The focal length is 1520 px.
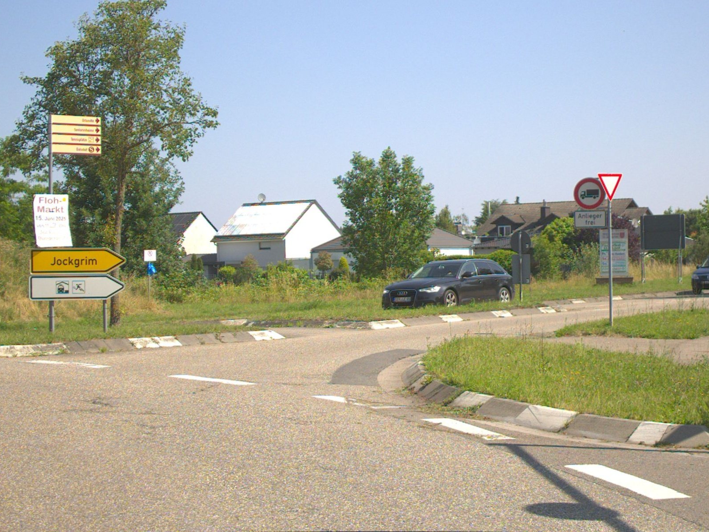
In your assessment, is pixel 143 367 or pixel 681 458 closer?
pixel 681 458

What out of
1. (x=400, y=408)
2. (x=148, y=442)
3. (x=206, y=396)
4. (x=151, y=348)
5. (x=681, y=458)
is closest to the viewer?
(x=681, y=458)

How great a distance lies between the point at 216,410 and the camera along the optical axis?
46.7 feet

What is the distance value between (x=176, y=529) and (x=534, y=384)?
7.28m

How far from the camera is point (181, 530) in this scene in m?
8.23

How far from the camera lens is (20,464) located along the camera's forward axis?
35.2 ft

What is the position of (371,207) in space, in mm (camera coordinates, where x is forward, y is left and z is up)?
(62462, -690, 2408)

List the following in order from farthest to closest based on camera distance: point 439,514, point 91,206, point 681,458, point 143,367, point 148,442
point 91,206, point 143,367, point 148,442, point 681,458, point 439,514

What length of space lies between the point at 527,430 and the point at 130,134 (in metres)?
13.6

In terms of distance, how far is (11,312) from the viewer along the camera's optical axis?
122ft

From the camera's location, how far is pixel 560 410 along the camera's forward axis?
13249 millimetres

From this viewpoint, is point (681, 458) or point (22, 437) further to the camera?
point (22, 437)

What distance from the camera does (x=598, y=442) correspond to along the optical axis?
12.2 meters

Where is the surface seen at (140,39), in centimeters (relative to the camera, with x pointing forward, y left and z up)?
(2524, 355, 373)

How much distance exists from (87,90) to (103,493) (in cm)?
1734

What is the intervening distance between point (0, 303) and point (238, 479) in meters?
29.4

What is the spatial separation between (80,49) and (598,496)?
18.6m

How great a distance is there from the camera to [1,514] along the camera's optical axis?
880 cm

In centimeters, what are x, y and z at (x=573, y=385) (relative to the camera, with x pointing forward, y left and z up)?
(1518, -219, -118)

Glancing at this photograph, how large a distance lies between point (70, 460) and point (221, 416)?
3.14 metres

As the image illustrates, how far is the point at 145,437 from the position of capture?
12203 mm

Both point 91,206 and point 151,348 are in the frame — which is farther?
point 91,206

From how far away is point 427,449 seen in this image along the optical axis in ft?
37.7
